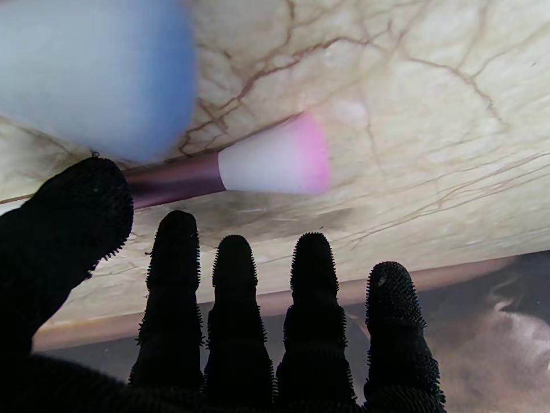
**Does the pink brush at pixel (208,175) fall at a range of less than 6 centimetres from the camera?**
No

